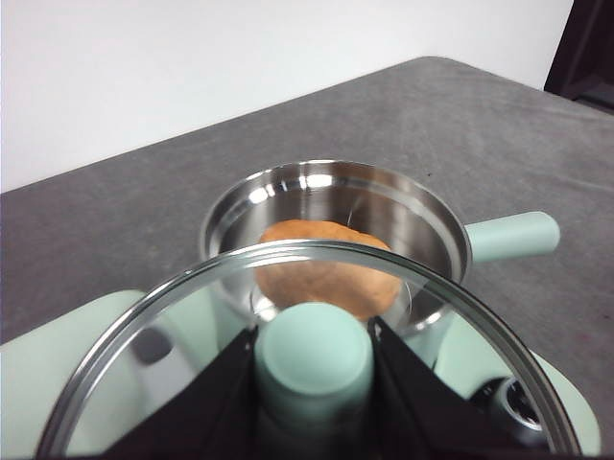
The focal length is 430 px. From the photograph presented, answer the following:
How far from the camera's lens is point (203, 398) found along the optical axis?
8.2cm

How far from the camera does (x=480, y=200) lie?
0.519 metres

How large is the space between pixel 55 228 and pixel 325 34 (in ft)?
1.602

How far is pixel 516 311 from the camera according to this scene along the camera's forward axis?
0.394 metres

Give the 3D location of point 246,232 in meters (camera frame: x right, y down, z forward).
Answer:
(-0.046, 0.001, 0.291)

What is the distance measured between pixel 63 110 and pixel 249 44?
26.1 centimetres

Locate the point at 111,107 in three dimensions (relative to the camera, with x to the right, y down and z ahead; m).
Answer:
(-0.251, -0.153, 0.544)

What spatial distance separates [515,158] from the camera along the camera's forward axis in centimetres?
59.2

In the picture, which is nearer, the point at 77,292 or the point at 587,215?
the point at 77,292

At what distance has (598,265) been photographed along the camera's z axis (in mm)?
441

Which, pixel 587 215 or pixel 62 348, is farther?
pixel 587 215

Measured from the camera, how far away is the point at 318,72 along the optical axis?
73.1 centimetres

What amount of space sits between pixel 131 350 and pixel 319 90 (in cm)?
65.5

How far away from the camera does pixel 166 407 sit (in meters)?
0.079

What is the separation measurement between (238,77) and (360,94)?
0.216 metres

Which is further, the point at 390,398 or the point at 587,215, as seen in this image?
the point at 587,215

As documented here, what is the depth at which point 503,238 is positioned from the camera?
0.295 metres
